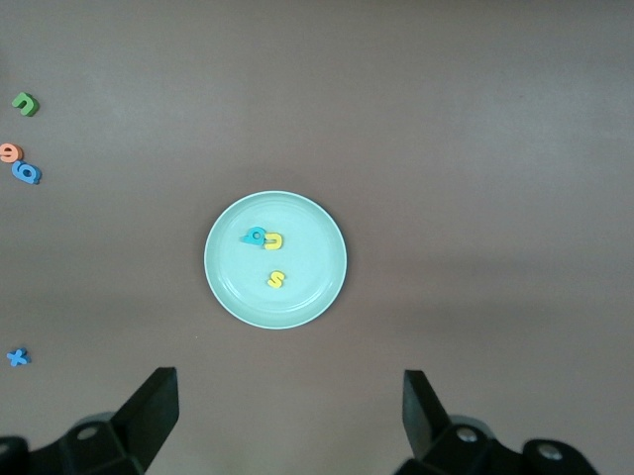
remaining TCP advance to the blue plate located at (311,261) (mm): 392
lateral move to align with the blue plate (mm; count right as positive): +3
